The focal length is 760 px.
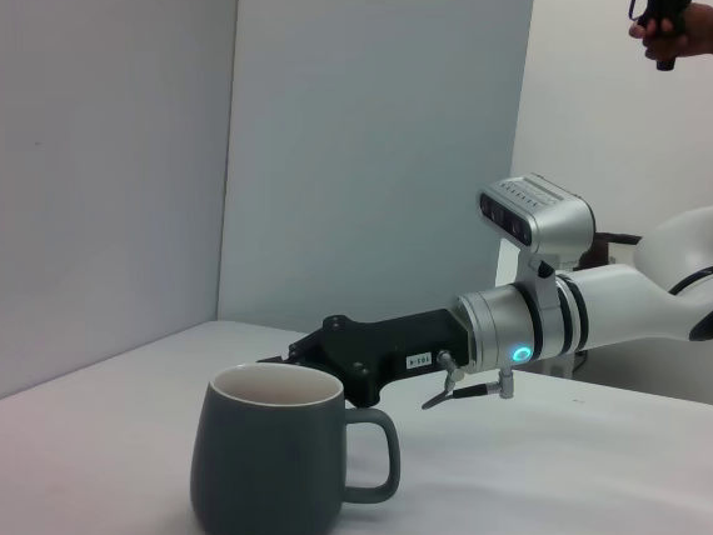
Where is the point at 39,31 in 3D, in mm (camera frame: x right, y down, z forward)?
(-248, -185, 605)

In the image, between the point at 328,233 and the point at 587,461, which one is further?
the point at 328,233

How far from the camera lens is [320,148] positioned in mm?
947

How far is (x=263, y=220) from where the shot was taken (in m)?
0.95

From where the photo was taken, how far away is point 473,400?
2.430 ft

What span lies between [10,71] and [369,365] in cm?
35.2

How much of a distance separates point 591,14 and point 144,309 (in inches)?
67.89

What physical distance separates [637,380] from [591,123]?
2.358 ft

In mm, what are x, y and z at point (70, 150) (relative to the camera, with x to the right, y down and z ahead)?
(-245, -100, 660)

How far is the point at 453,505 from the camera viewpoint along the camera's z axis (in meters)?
0.51

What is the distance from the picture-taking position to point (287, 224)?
96.0 centimetres

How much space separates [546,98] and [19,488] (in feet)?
6.41

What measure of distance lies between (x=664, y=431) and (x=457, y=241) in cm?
38.8

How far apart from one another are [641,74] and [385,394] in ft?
5.46

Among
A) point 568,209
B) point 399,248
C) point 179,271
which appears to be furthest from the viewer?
point 399,248

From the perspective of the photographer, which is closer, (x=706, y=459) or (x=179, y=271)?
(x=706, y=459)

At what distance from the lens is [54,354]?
681 mm

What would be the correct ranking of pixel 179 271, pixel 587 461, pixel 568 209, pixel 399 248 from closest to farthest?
pixel 568 209
pixel 587 461
pixel 179 271
pixel 399 248

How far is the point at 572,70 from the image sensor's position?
2139 mm

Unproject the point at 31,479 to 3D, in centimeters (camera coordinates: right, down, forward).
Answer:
(-20.9, 13.7, 49.6)

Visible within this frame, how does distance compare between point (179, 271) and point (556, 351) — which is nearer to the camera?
point (556, 351)

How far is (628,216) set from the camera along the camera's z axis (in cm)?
214.3

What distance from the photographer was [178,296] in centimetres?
86.5
